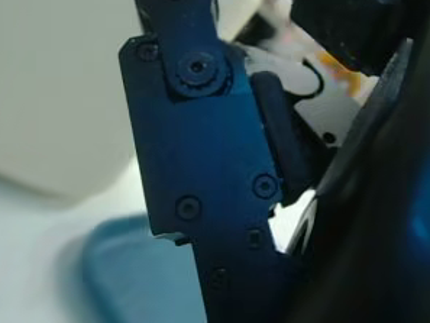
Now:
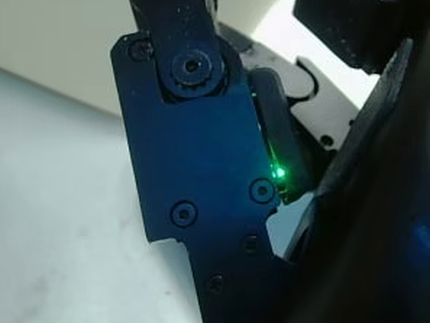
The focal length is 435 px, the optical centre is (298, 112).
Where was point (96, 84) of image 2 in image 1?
[21, 154]
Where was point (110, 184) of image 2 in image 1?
[28, 255]
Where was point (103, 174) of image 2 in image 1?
[21, 245]
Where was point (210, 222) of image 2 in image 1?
on the gripper
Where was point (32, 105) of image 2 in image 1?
out of view
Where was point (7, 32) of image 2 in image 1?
out of view
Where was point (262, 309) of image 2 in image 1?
on the gripper
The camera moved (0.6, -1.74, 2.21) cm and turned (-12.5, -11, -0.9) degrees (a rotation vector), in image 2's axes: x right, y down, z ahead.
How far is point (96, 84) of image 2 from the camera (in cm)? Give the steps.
Match in image 1: (21, 154)
Lens distortion: small
Corrected for the turn = (21, 154) rotated by (12.5, 11, 0.9) degrees = (126, 56)
Shift in x = 126 - 96 = 30 px
Pixels from centre = 126 - 298 = -172 px
Depth = (focal length * move right - pixels from centre * move ahead) / shift = (435 * 0.6 - (-172) * 2.21) / 30 = (261 - (-380.12)) / 30 = 641.12 / 30 = 21.4 cm
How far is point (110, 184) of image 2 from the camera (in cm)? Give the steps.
Match in image 1: (28, 255)
Lens distortion: small
Corrected for the turn = (28, 255) rotated by (12.5, 11, 0.9) degrees = (140, 144)
Shift in y = 144 - 184 = -40 px
Pixels from centre = 144 - 112 = 32 px
Depth = (focal length * move down - pixels from centre * move ahead) / shift = (435 * (-1.74) - 32 * 2.21) / (-40) = (-756.9 - 70.72) / (-40) = -827.62 / (-40) = 20.7 cm
